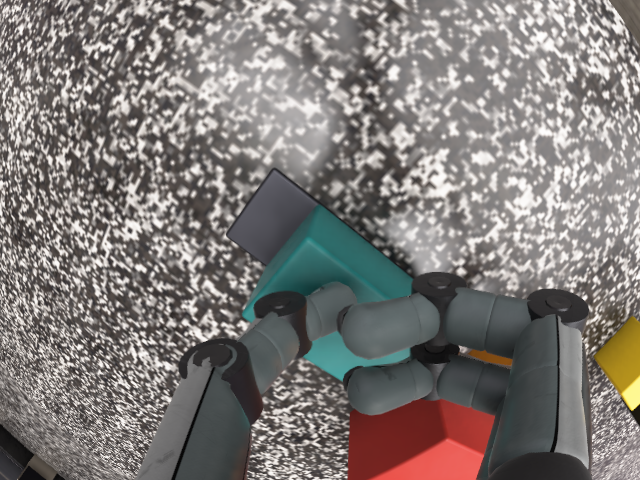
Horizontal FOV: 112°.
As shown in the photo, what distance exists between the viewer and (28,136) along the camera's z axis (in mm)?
168

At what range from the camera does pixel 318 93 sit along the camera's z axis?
151mm

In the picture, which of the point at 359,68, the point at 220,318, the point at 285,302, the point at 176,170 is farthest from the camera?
the point at 220,318

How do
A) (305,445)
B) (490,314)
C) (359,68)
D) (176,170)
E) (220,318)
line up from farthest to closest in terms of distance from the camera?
(305,445), (220,318), (176,170), (359,68), (490,314)

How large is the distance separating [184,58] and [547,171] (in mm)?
211

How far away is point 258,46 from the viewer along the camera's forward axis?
14.3 cm

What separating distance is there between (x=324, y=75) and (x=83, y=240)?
7.80 inches

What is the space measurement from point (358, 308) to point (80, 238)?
0.714 feet

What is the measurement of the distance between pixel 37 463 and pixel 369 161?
921mm

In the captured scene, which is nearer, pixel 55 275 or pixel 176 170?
pixel 176 170

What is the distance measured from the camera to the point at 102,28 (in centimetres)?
14.0

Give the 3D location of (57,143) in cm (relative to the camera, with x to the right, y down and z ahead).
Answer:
(-18.3, -6.7, 16.9)

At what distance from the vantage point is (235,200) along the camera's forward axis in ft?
0.57

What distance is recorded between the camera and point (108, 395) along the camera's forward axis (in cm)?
26.2

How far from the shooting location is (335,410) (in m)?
0.23

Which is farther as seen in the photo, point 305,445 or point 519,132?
point 305,445

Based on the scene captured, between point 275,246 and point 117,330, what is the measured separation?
6.35 inches

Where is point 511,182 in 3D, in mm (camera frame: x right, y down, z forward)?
(105, -32, 157)

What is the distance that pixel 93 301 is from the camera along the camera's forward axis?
0.21 metres

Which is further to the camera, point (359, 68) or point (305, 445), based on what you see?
point (305, 445)

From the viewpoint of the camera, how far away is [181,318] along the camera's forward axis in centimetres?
20.9

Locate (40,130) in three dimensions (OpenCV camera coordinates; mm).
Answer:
(-203, -79, 166)

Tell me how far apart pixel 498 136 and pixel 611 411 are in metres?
0.35
